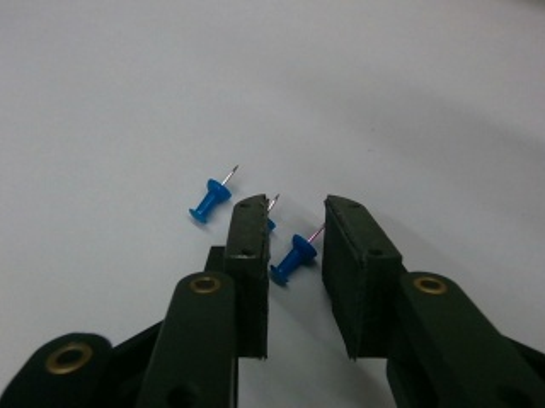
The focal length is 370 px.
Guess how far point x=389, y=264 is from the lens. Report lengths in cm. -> Around 7.0 cm.
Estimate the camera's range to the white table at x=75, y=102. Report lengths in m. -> About 0.147 m.
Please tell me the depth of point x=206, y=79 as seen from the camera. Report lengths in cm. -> The depth is 15.1 cm.
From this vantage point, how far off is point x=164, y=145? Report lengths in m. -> Around 0.135 m.
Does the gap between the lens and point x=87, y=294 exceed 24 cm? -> No
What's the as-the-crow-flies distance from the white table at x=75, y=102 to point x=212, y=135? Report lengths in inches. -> Roughly 2.4 in in a straight line.
